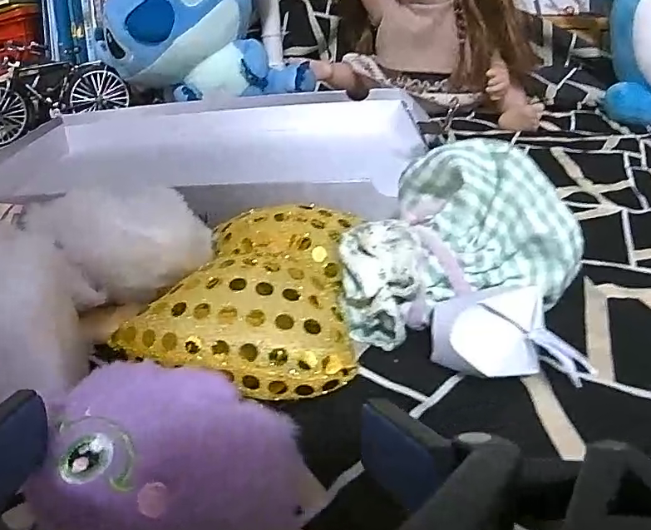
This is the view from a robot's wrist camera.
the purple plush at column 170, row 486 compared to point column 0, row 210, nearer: purple plush at column 170, row 486
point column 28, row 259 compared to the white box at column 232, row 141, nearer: point column 28, row 259
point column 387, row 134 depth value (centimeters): 47.7
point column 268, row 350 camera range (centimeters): 18.9
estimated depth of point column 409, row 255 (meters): 0.219
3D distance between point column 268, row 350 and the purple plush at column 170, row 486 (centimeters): 7.7
